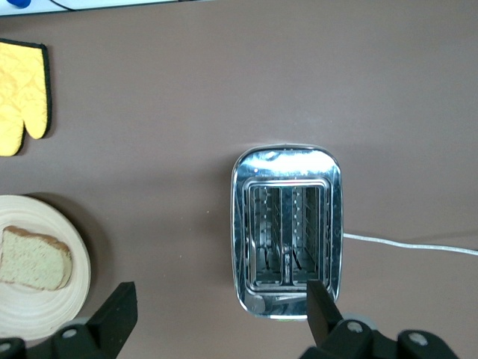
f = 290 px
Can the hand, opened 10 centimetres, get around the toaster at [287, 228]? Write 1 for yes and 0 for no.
0
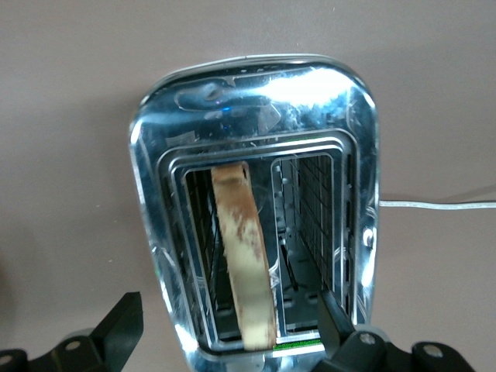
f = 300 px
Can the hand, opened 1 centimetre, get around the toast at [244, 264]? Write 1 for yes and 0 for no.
0
